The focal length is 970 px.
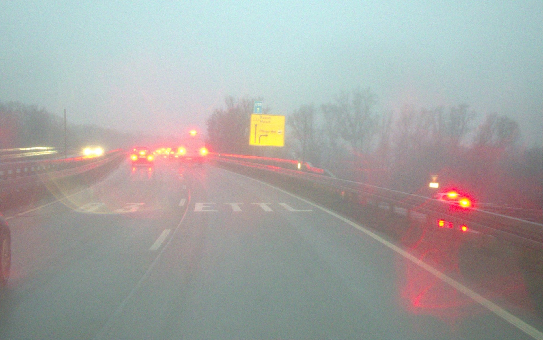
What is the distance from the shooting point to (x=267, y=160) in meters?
69.5

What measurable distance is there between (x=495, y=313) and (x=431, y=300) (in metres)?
0.74

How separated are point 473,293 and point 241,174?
59104 millimetres

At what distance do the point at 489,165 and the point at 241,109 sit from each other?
20.0 meters

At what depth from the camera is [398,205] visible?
7549 centimetres

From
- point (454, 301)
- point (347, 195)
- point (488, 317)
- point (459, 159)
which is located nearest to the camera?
point (488, 317)

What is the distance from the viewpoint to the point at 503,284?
1086cm

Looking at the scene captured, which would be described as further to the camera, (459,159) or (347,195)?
(459,159)

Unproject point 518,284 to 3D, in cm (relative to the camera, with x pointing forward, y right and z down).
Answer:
(1145, 294, 138)

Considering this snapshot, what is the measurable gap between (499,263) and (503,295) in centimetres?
260

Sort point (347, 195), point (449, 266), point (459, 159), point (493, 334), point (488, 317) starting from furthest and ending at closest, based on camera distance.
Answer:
point (459, 159) > point (347, 195) > point (449, 266) > point (488, 317) > point (493, 334)

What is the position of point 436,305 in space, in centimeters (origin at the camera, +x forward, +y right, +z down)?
(984, 169, 140)

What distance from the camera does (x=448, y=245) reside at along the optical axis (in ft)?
49.9

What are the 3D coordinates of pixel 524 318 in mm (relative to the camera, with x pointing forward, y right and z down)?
(9452, 2483, 1464)

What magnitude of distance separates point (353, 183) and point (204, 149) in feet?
35.6

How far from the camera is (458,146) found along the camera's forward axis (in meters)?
74.9

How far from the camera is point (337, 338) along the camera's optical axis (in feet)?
25.7

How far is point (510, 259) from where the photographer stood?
13860 millimetres

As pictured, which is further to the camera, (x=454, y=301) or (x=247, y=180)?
(x=247, y=180)

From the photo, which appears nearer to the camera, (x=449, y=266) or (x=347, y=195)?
(x=449, y=266)

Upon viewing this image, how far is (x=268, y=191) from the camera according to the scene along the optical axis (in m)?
69.5

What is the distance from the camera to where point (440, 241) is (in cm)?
1615

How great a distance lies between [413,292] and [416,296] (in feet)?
1.14
